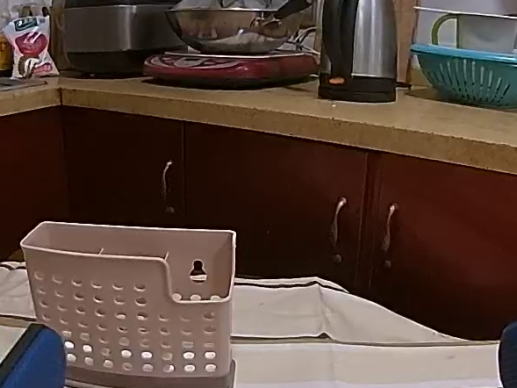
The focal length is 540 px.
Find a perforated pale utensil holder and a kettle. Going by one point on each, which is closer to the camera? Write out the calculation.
Perforated pale utensil holder: pixel (139, 305), depth ~ 42.9 cm
Kettle: pixel (358, 8), depth ~ 89.2 cm
Comparison: 42.9 < 89.2
Closer to the camera: perforated pale utensil holder
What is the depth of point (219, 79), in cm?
103.5
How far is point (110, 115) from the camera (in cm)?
104.7
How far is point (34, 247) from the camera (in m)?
0.419
